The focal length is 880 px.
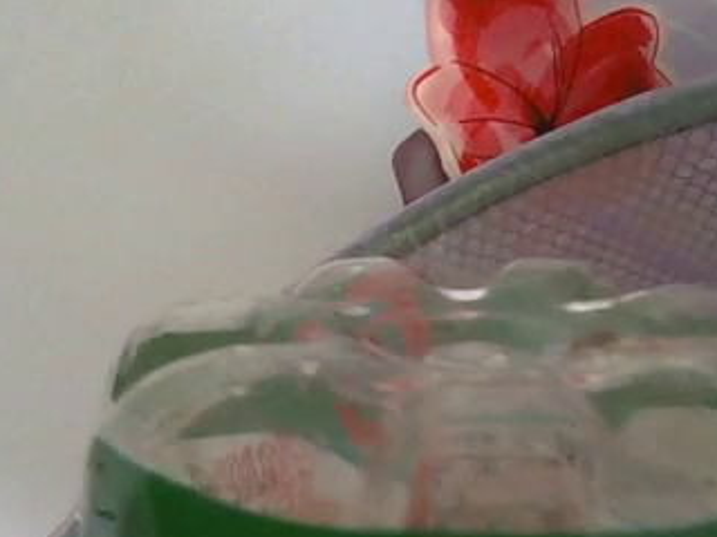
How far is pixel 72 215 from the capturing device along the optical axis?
26.8 cm

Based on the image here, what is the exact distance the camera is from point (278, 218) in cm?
27.2

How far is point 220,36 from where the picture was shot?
23.4 centimetres

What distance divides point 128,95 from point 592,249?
0.136 m

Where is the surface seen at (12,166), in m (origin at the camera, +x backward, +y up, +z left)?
(-0.256, 0.027, 0.093)

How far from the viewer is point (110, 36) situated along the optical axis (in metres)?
0.233

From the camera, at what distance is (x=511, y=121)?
25.4cm

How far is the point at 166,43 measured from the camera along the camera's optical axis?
23.5 centimetres

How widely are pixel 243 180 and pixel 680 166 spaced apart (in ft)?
0.471

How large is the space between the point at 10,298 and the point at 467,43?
16.0cm

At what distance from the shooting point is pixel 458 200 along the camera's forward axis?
16.1cm

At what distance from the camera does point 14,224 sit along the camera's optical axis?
10.57 inches

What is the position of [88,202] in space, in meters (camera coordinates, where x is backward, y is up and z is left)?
(-0.265, 0.018, 0.076)

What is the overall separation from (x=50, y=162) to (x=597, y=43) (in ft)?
0.499

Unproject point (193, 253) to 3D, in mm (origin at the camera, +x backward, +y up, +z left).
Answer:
(-279, 4, 49)

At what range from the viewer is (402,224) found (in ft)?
0.542

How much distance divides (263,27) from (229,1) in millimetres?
10

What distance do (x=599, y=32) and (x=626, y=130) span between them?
9.8 cm
